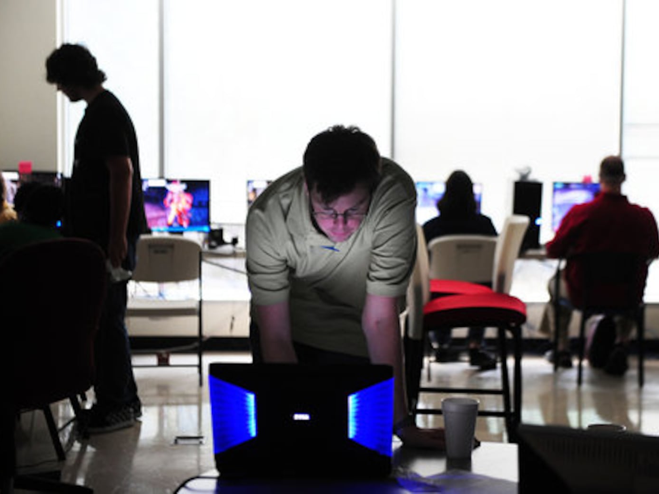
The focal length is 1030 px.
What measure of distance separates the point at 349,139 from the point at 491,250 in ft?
13.9

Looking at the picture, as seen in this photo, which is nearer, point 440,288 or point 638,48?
point 440,288

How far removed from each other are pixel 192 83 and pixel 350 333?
5.22 meters

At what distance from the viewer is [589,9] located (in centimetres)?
766

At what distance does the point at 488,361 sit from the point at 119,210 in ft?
9.93

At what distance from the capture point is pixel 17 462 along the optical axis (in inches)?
163

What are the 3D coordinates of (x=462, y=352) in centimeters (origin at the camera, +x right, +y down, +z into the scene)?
(93, 74, 713)

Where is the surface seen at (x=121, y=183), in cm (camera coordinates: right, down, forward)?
(-88, -27, 436)

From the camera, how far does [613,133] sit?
772cm

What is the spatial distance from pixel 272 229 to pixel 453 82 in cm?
545

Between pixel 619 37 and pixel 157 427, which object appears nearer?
pixel 157 427

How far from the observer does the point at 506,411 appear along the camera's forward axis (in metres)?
3.92

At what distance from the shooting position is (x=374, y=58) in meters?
7.62

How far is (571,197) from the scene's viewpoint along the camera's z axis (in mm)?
7320

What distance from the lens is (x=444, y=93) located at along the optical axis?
25.1ft

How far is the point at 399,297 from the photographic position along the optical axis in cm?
249

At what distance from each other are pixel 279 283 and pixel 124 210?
81.9 inches

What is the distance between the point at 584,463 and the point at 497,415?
281 cm

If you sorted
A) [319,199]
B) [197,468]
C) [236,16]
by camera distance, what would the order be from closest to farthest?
[319,199] < [197,468] < [236,16]

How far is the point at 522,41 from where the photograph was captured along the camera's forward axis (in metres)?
7.64

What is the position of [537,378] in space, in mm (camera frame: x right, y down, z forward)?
(1274, 809, 6279)

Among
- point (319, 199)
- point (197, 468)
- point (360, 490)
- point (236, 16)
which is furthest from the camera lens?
point (236, 16)

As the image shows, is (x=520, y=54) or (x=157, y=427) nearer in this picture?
(x=157, y=427)
